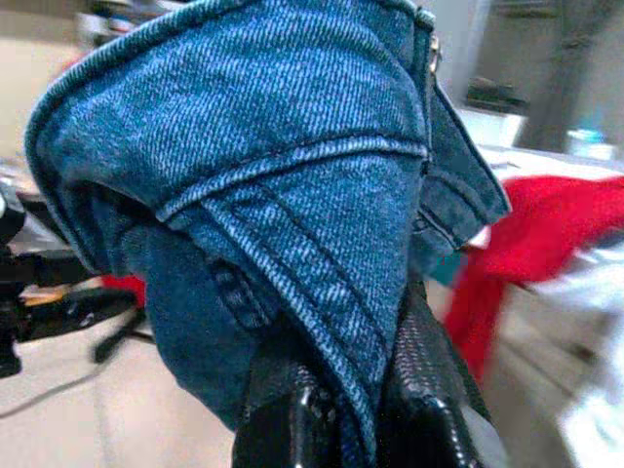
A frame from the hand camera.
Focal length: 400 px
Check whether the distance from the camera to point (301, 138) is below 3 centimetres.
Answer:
No
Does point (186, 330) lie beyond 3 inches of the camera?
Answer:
Yes
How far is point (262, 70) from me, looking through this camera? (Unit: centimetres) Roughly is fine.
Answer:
Roughly 7 centimetres
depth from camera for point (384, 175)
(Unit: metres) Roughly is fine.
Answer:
Roughly 0.07 metres
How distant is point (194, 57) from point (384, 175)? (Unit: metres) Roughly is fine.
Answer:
Roughly 0.04 metres
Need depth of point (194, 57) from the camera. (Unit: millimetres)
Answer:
Roughly 69 millimetres
